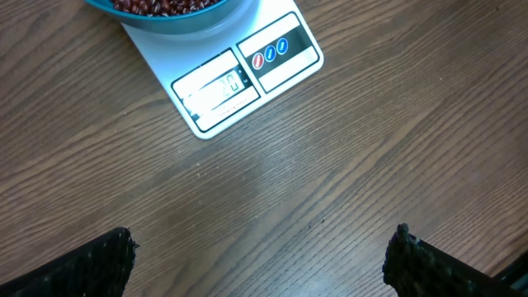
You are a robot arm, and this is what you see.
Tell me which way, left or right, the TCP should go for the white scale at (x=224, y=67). Left.
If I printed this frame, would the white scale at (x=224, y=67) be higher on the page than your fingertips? Yes.
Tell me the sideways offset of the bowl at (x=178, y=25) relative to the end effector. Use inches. 2.6 inches to the left.
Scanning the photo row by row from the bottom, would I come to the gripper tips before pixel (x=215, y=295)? No.
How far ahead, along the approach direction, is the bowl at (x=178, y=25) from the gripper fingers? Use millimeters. 155 millimeters.
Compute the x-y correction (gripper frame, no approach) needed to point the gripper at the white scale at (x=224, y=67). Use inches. 1.5 inches to the left, 1.2 inches up.
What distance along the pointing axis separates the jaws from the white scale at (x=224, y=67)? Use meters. 0.194 meters.
